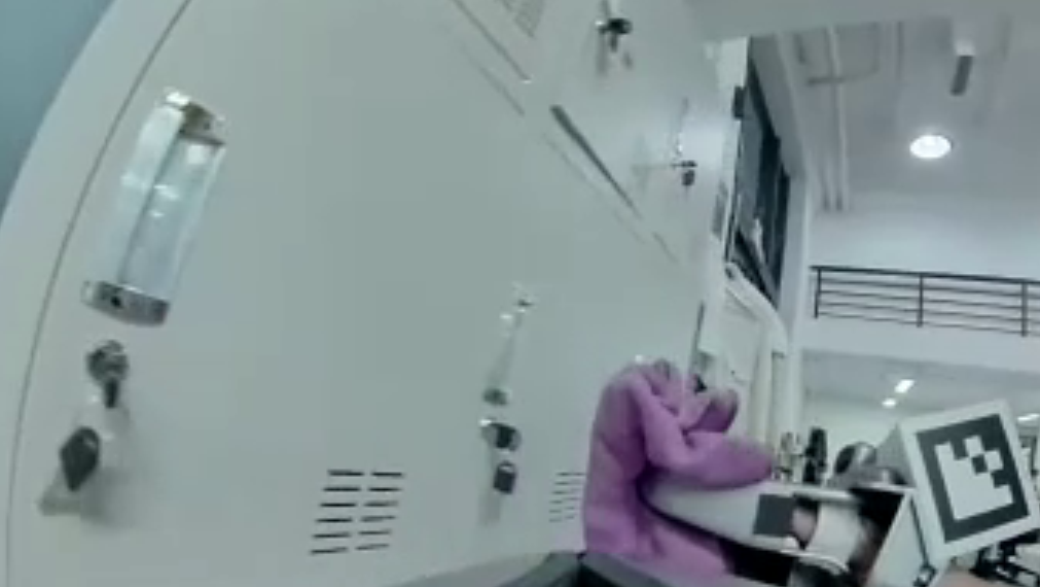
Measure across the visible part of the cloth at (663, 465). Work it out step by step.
Real size ≈ 7.2 cm
Opposite edges: (590, 446), (739, 486)
Apparent size = √((739 - 590)² + (486 - 446)²) = 154 px
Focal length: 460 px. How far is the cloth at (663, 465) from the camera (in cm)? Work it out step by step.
Depth = focal length × real size / apparent size = 460 × 7.2 / 154 = 21.5 cm
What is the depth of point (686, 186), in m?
0.81
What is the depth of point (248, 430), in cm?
22.6
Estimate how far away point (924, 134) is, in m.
5.11
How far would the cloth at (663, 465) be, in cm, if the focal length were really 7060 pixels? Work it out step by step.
Depth = focal length × real size / apparent size = 7060 × 7.2 / 154 = 330.1 cm
